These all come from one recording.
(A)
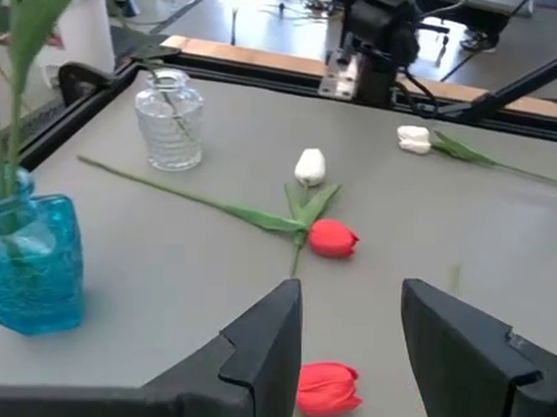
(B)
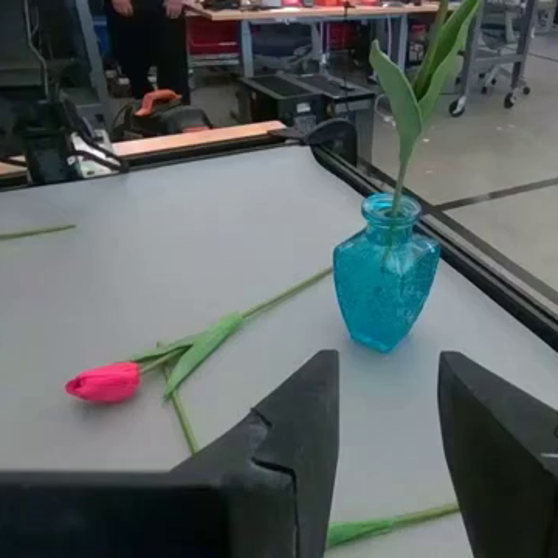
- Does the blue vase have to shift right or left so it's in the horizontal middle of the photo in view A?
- Right
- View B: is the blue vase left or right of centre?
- Right
